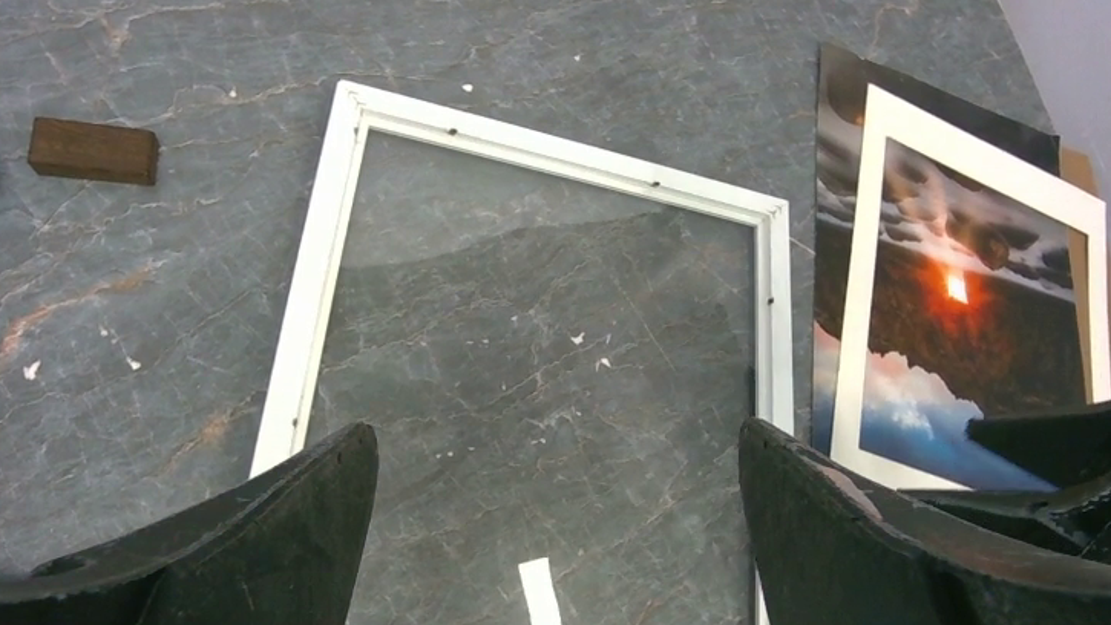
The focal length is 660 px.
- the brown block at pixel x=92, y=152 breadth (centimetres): 3
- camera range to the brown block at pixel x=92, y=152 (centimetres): 38
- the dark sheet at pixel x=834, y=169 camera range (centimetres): 58
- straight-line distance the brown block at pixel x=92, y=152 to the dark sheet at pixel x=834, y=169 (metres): 0.55
